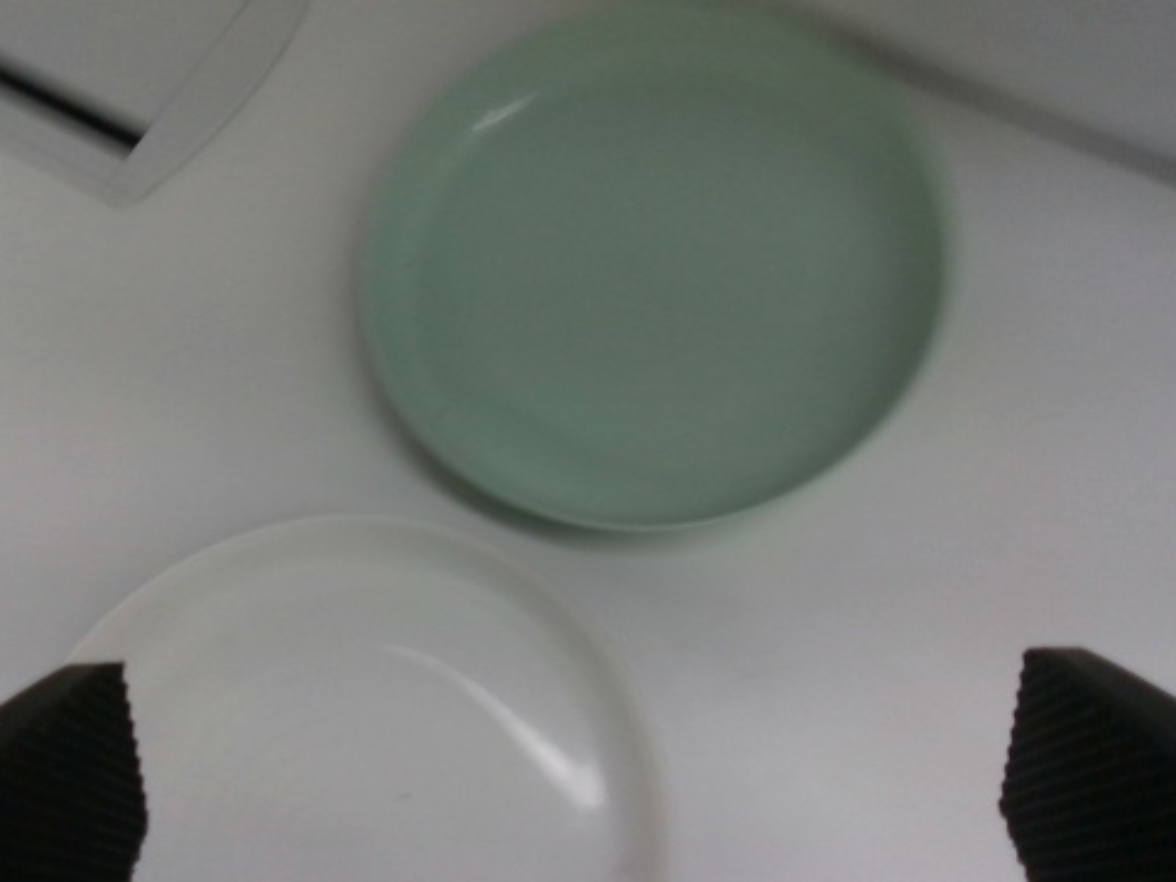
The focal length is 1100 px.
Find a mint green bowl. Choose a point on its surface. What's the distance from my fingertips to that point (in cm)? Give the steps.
Where the fingertips would meet: pixel (586, 745), depth: about 11.9 cm
Mint green bowl: pixel (650, 268), depth: about 39.0 cm
Forward = object depth - fingertip depth = 39.0 - 11.9 = 27.1 cm
Right of the fingertips: about 4.0 cm
Down from the fingertips: about -9.5 cm
Total distance = sqrt(forward^2 + right^2 + down^2) = sqrt(27.1^2 + 4.0^2 + (-9.5)^2) = 29.0 cm
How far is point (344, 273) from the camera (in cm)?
39.2
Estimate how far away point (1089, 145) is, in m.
0.379
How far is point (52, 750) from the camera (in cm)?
10.1
